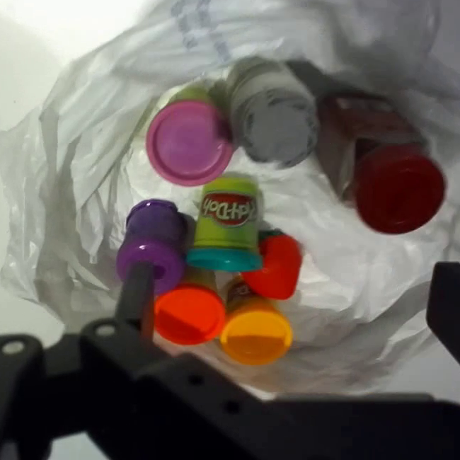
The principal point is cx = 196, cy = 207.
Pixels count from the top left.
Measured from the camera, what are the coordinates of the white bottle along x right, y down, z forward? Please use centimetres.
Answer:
(4.0, -4.4, 25.7)
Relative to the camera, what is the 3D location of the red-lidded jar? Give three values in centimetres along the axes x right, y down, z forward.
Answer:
(9.9, -0.9, 25.1)
